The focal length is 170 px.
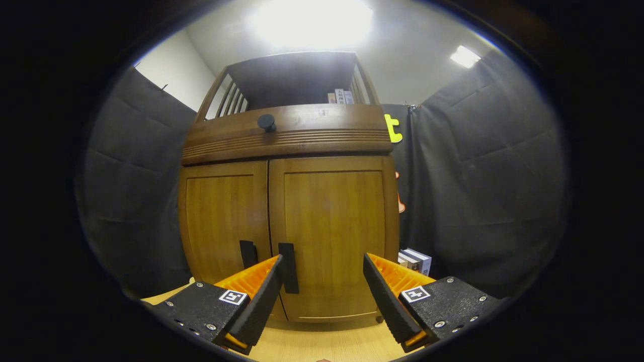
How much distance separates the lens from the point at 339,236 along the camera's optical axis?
316 millimetres

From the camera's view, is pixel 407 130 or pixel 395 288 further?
pixel 407 130

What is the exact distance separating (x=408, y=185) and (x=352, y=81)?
0.771m

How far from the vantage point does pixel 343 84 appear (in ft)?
2.076

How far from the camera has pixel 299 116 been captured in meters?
0.346

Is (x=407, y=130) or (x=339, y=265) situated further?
(x=407, y=130)

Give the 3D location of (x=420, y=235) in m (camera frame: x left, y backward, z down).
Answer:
(-0.598, -0.816, 0.349)

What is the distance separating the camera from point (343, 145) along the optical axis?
13.20 inches

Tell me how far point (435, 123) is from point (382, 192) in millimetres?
851

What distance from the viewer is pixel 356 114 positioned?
0.352m

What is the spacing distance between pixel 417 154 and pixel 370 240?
90.2 centimetres

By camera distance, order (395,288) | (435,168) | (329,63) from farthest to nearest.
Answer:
(435,168)
(329,63)
(395,288)

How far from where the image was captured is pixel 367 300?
0.299 m

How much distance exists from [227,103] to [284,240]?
2.260 ft

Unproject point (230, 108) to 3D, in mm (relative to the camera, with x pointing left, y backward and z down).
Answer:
(435, -588, -408)

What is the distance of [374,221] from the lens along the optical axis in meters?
0.319

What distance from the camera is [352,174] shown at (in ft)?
1.090

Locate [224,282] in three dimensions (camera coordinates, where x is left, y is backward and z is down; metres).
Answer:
(0.070, -0.078, 0.079)

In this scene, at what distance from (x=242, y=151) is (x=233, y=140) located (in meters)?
0.045

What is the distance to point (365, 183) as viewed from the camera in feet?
1.083

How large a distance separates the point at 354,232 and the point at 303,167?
0.605 ft

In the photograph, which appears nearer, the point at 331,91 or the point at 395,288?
the point at 395,288

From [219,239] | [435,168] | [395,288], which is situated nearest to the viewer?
[395,288]
